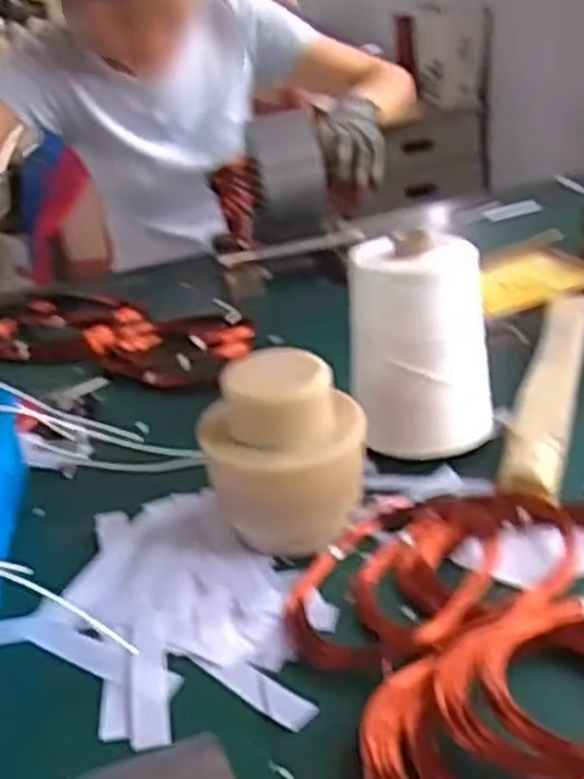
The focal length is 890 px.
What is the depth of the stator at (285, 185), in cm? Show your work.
Opposite edges: (261, 113), (285, 240)
True size ≈ 16.1 cm
Size in pixels = √((285 − 261)² + (240 − 113)²) = 129 px
Distance from the camera = focal length × true size / size in pixels = 890 × 16.1 / 129 = 111.1 cm
